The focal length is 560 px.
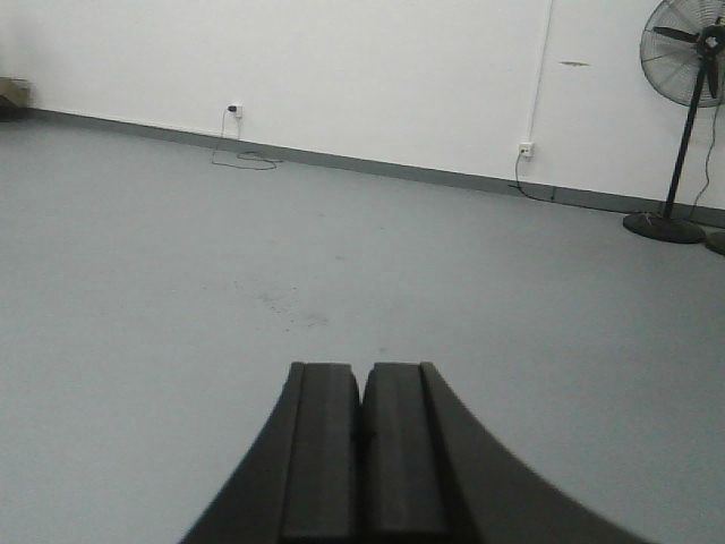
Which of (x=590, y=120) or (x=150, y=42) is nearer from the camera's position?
(x=590, y=120)

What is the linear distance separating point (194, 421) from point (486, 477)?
147.8cm

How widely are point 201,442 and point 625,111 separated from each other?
292.6cm

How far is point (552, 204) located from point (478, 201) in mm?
447

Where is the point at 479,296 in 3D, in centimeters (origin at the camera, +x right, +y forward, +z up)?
(46.8, 221.1, -16.6)

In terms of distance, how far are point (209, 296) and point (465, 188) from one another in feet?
6.880

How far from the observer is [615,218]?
3.251 m

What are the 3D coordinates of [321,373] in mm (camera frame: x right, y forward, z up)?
(-10, 133, -28)

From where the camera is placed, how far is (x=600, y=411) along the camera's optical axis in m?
1.570

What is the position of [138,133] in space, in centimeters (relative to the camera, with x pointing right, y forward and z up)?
(-177.4, 449.8, 96.9)

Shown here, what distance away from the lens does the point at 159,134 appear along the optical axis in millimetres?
4419

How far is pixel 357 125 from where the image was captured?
3.811m

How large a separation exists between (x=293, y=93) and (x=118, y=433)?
294.8 cm

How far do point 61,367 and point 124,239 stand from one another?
3.289 feet

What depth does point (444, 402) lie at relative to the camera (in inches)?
4.68

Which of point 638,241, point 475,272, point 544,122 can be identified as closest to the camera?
point 475,272

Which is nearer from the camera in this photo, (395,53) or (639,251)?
(639,251)

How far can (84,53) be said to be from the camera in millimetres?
4400

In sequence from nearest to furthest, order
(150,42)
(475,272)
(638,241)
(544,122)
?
(475,272)
(638,241)
(544,122)
(150,42)

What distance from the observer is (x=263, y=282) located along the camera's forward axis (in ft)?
7.235

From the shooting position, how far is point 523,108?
3393mm

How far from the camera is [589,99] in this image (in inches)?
128.07

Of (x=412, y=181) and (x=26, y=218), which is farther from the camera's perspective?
(x=412, y=181)
